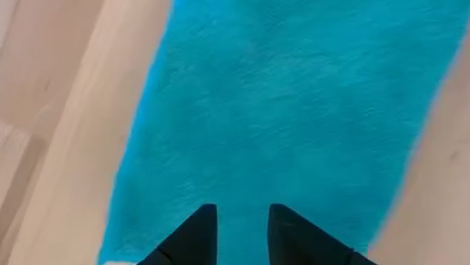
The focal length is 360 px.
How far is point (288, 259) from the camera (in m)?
0.084
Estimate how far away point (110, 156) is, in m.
0.202
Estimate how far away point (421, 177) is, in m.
0.183
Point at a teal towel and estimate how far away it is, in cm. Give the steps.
Location: (308, 50)
Edge pixels: (154, 63), (410, 149)
Span in pixels = sqrt((410 - 154)^2 + (149 - 63)^2) = 270 px
Actual span: about 14.0 cm
Distance = focal length * actual span / span in pixels = 360 * 14.0 / 270 = 18.7 cm
